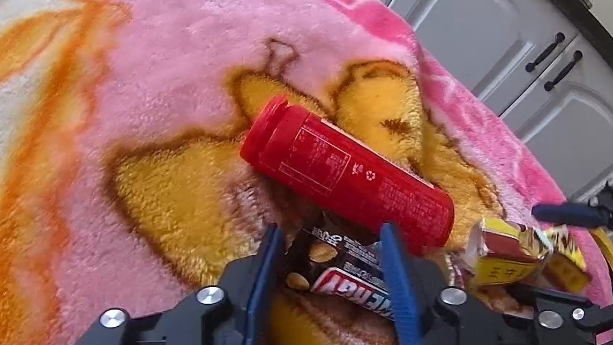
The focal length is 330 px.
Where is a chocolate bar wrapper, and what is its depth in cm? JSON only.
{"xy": [326, 262], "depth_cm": 11.4}
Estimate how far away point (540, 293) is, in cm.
15.0
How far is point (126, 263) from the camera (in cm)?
9.0
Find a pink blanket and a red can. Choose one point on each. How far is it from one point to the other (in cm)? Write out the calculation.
Pink blanket: at (79, 104), depth ≈ 11.1 cm
Red can: at (293, 146), depth ≈ 12.0 cm
Difference across the image ≈ 9.6 cm
Depth difference = 12.0 - 11.1 = 0.9 cm
Distance = √(difference across the image² + depth difference²) = √(9.6² + 0.9²) = 9.6 cm
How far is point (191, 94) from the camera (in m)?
0.14
